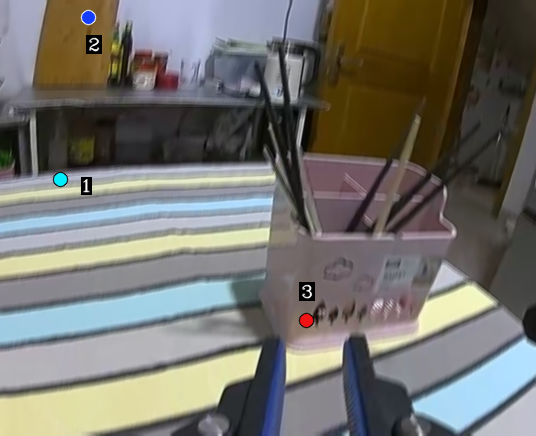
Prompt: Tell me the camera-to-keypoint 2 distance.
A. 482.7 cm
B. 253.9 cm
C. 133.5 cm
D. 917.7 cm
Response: C

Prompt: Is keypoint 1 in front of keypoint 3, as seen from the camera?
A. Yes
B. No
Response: B

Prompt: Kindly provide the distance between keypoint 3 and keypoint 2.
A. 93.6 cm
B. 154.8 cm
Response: B

